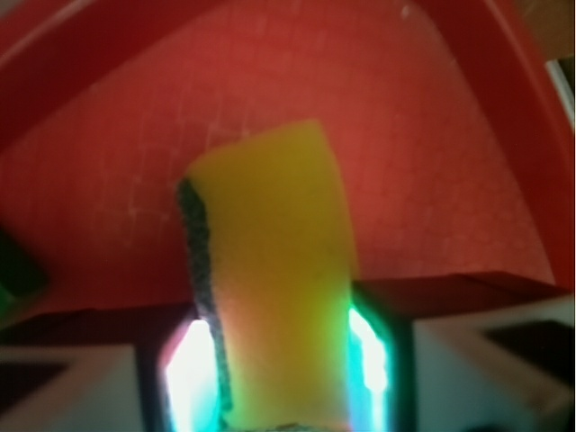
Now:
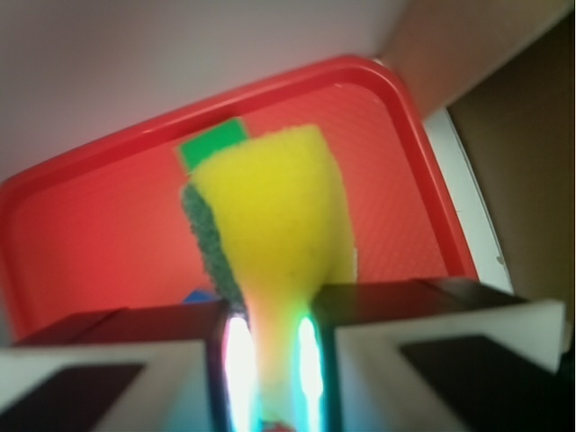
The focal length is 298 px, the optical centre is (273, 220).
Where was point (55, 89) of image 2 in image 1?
out of view
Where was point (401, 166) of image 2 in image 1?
[496, 193]
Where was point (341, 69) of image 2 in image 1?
out of view
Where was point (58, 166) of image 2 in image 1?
out of view
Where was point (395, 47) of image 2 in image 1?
out of view
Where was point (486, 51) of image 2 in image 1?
out of view
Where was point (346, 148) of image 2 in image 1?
[351, 184]
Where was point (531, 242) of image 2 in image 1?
out of view
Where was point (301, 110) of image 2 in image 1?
[171, 92]
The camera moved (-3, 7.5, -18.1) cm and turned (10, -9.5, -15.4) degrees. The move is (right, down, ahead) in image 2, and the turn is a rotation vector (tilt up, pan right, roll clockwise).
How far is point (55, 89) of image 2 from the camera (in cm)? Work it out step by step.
Same point in image 1: out of view, so can't triangulate
Estimated depth ≈ 17.5 cm
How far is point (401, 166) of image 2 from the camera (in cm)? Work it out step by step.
Same point in image 1: (496, 193)
Lens distortion: too large to triangulate
Estimated depth ≈ 25.8 cm
